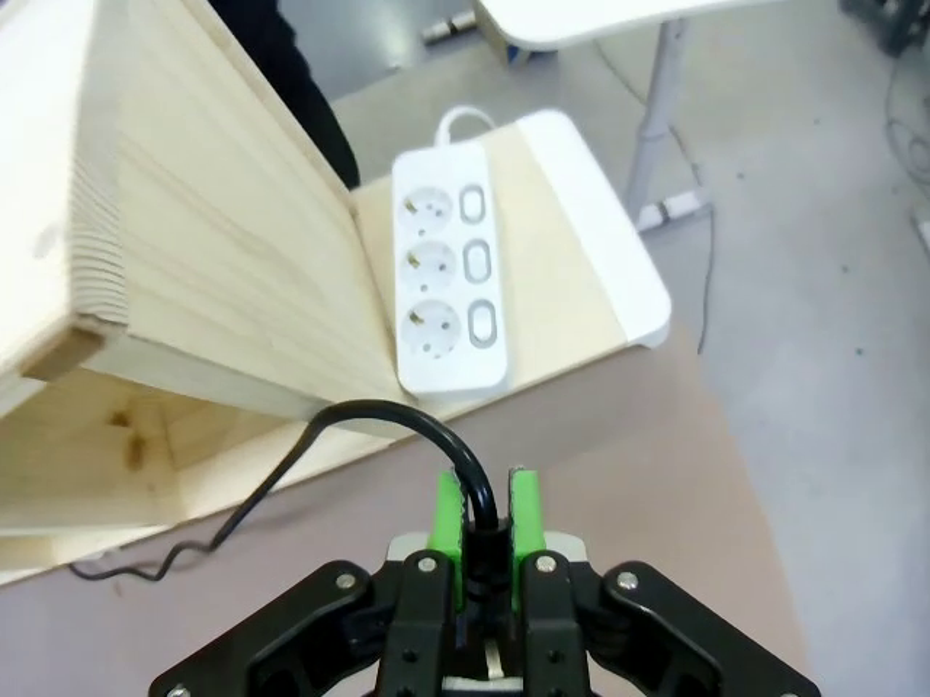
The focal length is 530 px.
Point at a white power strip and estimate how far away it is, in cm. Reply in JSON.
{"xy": [451, 278], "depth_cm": 33.8}
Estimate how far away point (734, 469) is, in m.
0.366
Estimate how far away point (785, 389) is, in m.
1.228
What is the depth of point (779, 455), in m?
1.197
